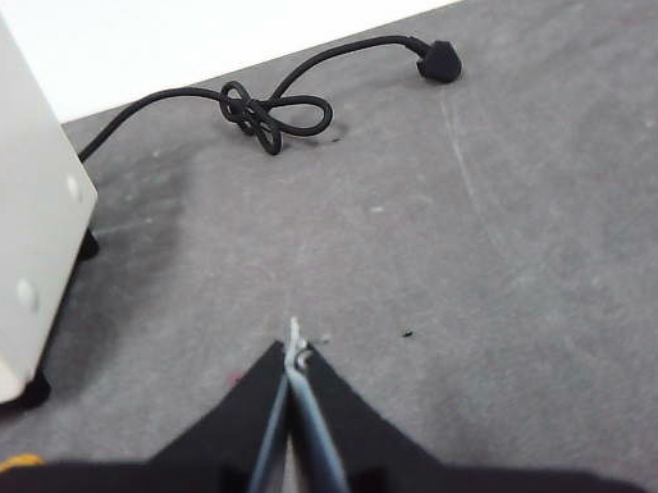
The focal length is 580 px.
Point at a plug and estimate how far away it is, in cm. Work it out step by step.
Position in the image: (437, 63)
Edges: (419, 62), (461, 62)
Apparent span = 461 - 419 = 42 px
Actual span: about 3.7 cm
Depth = focal length * actual span / apparent span = 580 * 3.7 / 42 = 51.1 cm
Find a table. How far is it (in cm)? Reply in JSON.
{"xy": [539, 220], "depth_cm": 33.3}
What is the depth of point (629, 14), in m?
0.54
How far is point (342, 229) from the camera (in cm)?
38.0
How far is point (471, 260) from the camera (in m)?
0.32
